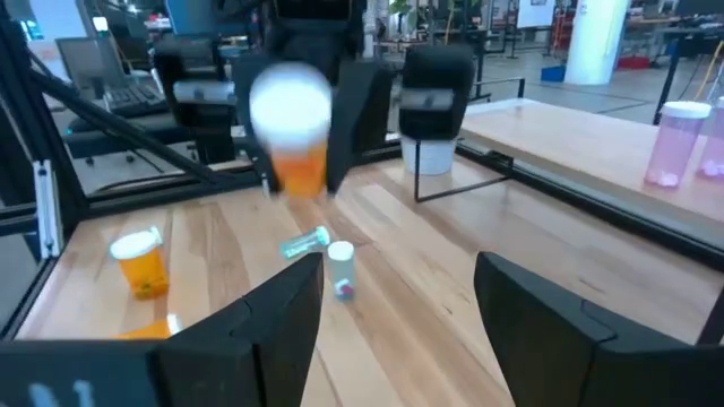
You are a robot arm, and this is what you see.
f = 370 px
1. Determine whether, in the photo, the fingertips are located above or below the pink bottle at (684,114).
The fingertips appear below the pink bottle at (684,114) in the photo.
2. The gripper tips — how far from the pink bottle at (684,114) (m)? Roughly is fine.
About 0.28m from the pink bottle at (684,114).
